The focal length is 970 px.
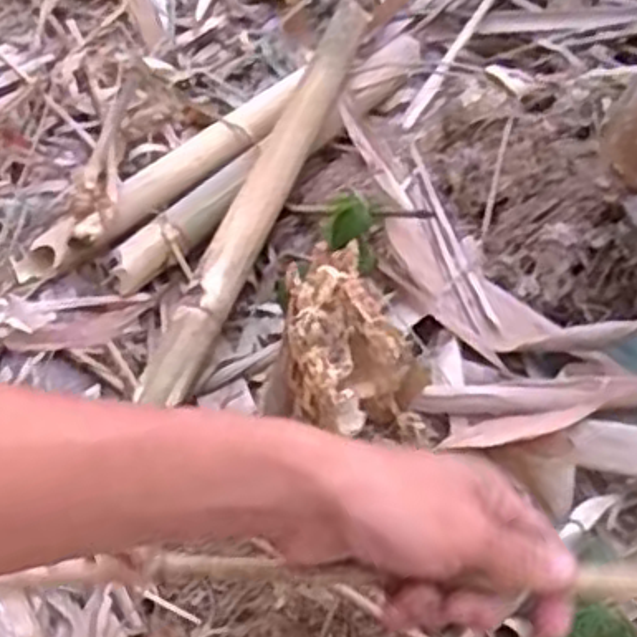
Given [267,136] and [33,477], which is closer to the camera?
[33,477]

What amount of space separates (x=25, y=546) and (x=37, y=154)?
63.2 cm

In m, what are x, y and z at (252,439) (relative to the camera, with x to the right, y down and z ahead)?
(-0.026, 0.047, 0.373)

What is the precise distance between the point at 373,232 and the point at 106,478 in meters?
0.50

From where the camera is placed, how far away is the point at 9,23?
1.03m

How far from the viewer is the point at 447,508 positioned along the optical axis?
0.39 metres

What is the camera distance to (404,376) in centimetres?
61.4

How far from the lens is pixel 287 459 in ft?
1.24

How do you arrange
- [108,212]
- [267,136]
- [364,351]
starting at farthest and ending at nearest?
[267,136] → [108,212] → [364,351]

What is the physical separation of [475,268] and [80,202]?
0.33 meters

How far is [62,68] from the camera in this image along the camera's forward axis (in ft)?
3.18

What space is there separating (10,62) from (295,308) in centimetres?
63.9

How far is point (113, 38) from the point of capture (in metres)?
1.07

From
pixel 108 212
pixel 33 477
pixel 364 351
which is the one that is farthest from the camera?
pixel 108 212

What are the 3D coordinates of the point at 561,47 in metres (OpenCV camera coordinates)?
(0.245, -0.278, 1.035)

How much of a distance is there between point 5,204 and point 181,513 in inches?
22.99

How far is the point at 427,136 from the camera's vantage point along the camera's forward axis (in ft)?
2.85

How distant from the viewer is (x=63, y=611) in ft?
2.03

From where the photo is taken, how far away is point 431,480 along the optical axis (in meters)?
0.40

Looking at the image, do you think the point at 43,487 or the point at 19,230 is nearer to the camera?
the point at 43,487

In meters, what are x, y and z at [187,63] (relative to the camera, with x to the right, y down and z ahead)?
(-0.148, -0.283, 1.077)

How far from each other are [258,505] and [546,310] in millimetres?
431

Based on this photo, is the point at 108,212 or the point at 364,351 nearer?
the point at 364,351
